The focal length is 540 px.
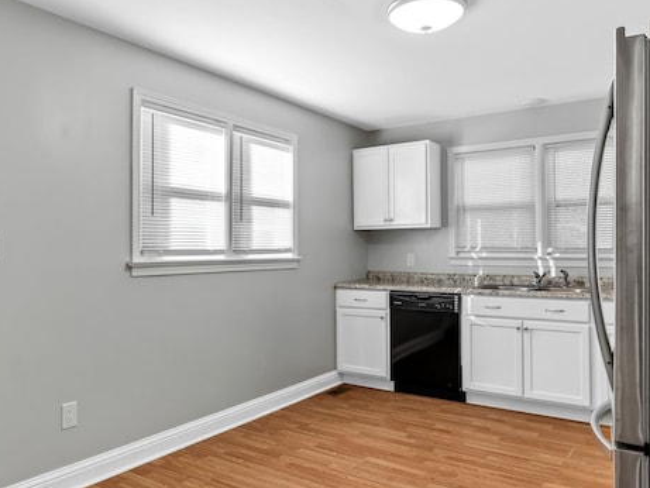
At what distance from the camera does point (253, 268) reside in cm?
386

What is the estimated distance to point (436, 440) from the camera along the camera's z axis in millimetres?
3409

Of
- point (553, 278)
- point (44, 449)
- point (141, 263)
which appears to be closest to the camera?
point (44, 449)

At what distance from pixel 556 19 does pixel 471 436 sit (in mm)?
2511

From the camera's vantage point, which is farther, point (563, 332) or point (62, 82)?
point (563, 332)

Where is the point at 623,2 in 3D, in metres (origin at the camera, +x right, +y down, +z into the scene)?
(1.43, -1.16, 2.67)

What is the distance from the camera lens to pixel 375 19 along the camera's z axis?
2.81 metres

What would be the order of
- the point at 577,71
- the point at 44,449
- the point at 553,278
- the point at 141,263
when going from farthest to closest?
1. the point at 553,278
2. the point at 577,71
3. the point at 141,263
4. the point at 44,449

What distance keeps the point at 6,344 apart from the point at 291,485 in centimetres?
154

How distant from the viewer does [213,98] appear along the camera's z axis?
11.7ft

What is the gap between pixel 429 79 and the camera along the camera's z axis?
382cm

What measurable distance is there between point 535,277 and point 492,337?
2.34 feet

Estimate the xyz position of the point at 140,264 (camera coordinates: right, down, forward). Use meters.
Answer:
(-1.05, 0.12, 3.00)

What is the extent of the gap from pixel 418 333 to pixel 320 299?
0.87m

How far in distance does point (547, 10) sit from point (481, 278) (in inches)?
96.2

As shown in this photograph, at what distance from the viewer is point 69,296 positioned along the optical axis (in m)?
2.65

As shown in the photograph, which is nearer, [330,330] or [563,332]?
[563,332]

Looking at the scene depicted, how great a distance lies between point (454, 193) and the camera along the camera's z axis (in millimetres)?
4943

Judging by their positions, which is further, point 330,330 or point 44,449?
point 330,330

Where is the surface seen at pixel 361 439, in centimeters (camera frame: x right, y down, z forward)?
(23, 125, 342)

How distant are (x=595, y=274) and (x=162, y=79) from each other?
2.63 m

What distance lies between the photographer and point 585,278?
4256mm

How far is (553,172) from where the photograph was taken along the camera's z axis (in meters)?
4.51
